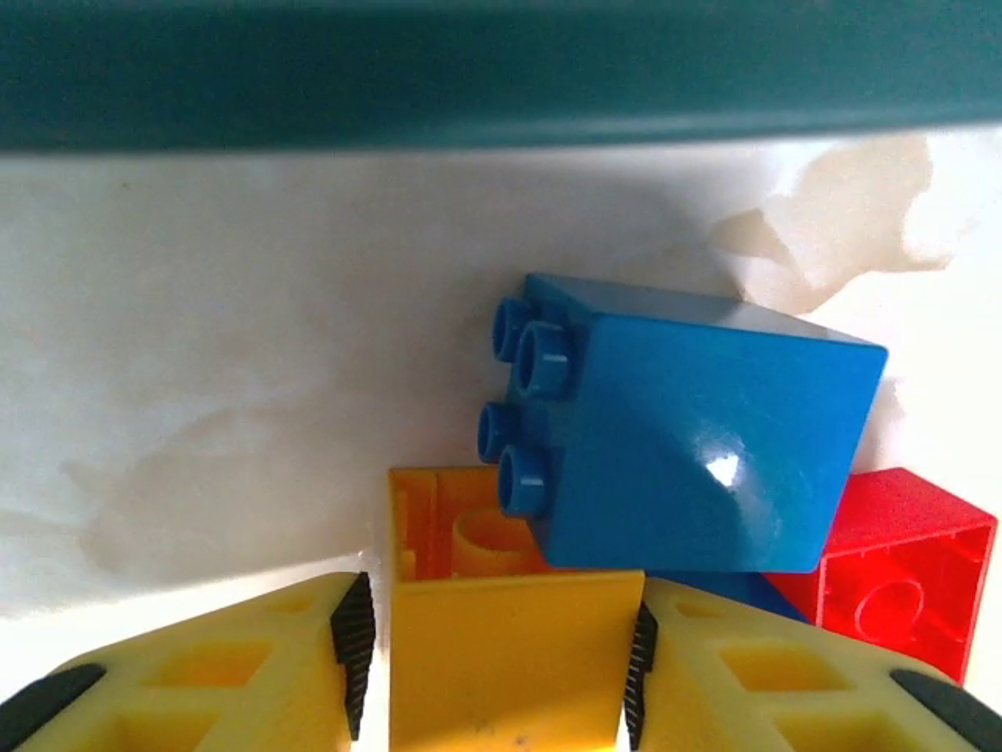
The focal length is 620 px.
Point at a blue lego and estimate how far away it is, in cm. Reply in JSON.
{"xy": [689, 425], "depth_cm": 7.2}
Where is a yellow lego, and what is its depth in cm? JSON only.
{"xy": [509, 635], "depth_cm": 7.5}
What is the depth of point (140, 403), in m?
0.090
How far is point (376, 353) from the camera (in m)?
0.095
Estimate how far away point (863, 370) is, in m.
0.074
